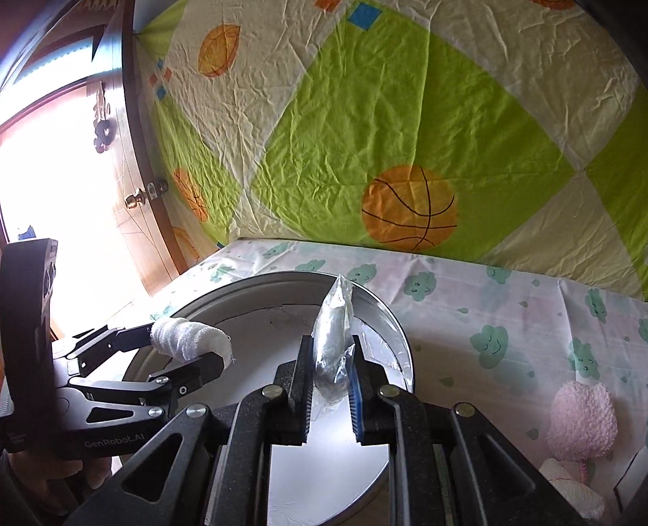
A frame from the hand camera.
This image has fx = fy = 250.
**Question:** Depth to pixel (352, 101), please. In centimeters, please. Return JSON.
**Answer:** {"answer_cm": 26.8}

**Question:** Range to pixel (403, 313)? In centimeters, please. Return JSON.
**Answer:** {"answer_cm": 28.6}

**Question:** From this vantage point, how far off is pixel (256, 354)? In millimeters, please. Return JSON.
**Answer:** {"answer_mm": 261}

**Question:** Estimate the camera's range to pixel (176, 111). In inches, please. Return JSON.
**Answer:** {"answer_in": 16.8}

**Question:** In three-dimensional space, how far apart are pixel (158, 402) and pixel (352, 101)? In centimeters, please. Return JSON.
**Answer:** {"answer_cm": 36.6}

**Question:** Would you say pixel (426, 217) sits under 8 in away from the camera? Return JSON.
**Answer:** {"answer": false}

